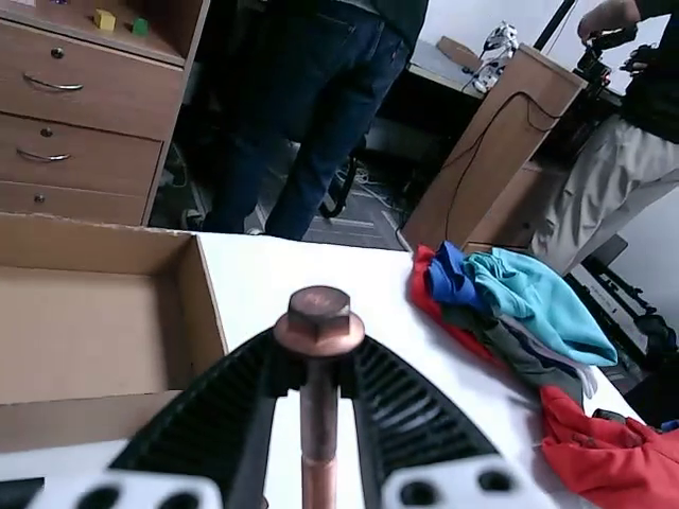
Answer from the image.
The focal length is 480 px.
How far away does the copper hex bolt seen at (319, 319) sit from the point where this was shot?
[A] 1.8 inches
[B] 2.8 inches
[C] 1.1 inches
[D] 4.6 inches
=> D
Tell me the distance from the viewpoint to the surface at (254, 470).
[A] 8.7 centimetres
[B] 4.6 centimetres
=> A
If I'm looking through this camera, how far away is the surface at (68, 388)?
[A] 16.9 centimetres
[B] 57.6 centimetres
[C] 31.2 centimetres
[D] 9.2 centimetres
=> C
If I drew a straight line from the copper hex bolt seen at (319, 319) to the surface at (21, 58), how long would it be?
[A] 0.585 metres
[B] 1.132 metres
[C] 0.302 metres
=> B
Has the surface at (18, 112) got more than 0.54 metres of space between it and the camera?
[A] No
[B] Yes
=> B
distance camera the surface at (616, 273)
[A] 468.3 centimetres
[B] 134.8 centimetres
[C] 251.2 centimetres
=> C
